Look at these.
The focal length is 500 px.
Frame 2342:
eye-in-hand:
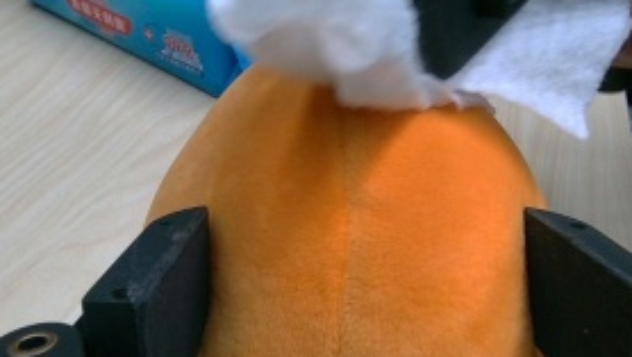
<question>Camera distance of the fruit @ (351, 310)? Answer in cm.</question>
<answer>7.3</answer>
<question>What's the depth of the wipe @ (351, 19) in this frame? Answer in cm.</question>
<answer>7.1</answer>
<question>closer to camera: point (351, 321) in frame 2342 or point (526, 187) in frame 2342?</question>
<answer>point (351, 321) in frame 2342</answer>
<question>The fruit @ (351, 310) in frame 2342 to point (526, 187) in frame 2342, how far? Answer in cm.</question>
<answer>4.6</answer>
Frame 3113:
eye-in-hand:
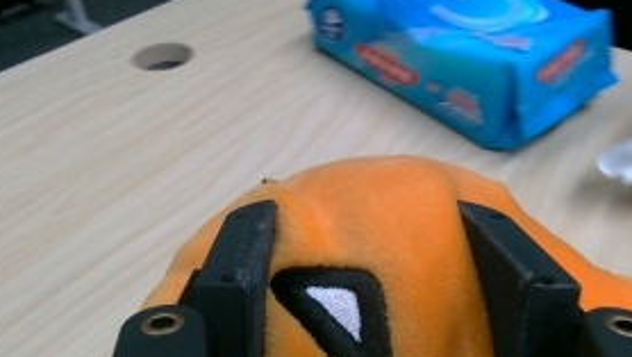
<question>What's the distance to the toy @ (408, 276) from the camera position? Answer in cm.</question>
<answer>8.7</answer>
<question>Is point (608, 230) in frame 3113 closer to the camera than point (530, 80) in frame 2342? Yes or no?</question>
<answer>no</answer>
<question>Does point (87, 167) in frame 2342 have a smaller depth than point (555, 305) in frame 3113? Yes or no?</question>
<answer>no</answer>
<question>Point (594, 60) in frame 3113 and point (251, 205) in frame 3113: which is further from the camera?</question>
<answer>point (594, 60) in frame 3113</answer>
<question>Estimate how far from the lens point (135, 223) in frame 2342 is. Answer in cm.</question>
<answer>22.3</answer>
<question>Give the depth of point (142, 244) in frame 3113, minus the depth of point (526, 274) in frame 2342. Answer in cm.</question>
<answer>18.1</answer>
